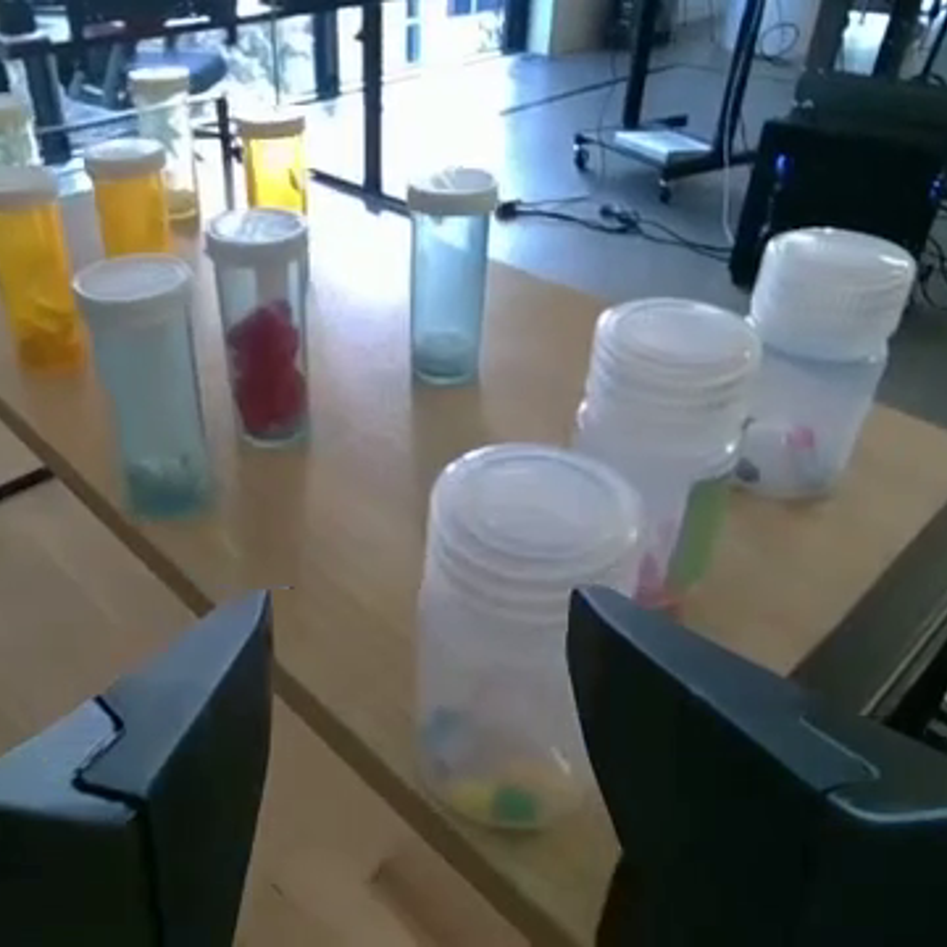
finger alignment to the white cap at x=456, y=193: Right: 18 mm, up: 46 mm.
